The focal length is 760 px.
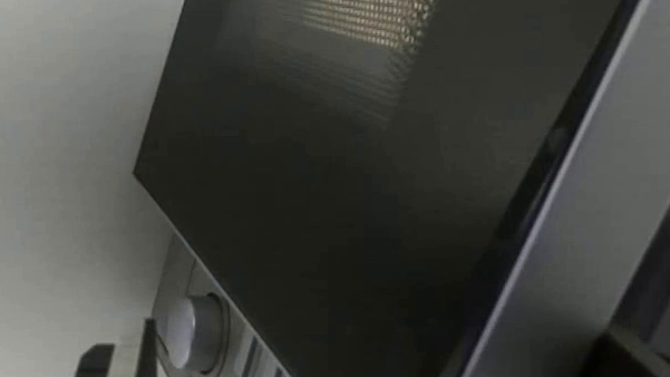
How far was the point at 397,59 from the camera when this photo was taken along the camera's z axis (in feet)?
0.64

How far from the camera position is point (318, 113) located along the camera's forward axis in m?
0.22

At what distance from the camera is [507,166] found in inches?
6.02

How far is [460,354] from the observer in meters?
0.15

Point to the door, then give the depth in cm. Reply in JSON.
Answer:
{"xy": [400, 220], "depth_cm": 17.5}

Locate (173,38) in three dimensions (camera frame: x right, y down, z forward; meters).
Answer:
(-0.075, -0.069, 0.350)

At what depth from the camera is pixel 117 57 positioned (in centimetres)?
34.3

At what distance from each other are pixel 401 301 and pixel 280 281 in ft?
0.18

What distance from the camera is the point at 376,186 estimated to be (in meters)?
0.19

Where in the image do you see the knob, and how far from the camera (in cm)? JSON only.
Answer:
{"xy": [195, 332], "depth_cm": 29.1}

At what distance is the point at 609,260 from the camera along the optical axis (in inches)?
5.93

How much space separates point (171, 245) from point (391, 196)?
21.3 cm

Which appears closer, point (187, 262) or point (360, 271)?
point (360, 271)

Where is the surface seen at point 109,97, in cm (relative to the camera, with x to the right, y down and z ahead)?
(-10.4, -4.2, 34.6)

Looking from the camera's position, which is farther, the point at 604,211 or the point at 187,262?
the point at 187,262

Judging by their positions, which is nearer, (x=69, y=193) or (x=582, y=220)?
(x=582, y=220)

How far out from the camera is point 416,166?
0.18 meters
